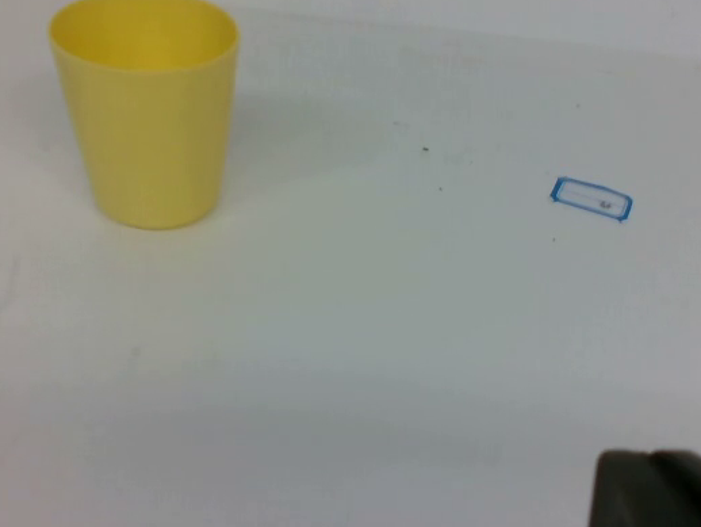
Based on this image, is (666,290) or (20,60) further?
(20,60)

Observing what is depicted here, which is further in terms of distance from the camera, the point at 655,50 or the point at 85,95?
the point at 655,50

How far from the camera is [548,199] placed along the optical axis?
16.56 inches

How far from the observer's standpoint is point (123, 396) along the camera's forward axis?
301mm

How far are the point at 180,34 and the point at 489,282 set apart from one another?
0.182m

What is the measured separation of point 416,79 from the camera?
501mm

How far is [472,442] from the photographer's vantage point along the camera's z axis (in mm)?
302

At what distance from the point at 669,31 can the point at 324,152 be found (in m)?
0.268

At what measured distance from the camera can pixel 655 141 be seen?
1.545ft

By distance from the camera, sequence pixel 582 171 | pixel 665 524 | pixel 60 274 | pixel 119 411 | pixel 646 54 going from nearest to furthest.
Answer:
pixel 665 524 < pixel 119 411 < pixel 60 274 < pixel 582 171 < pixel 646 54

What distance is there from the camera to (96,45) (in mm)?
367

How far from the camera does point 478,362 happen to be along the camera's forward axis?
33.2cm

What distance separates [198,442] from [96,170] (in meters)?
0.137

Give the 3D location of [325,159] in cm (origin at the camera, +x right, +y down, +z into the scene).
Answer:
(-1.3, -5.5, 43.0)

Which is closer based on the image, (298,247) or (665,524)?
(665,524)

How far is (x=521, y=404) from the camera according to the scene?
12.53 inches

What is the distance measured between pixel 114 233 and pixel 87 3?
0.331 ft

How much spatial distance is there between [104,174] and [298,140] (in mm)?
120

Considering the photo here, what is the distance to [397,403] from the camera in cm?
31.2

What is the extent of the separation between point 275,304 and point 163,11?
147 mm

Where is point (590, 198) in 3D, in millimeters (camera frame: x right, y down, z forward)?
(122, -33, 424)

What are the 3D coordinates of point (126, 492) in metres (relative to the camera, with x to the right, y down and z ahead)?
(-0.075, 0.077, 0.272)

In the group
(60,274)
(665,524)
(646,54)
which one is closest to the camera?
(665,524)
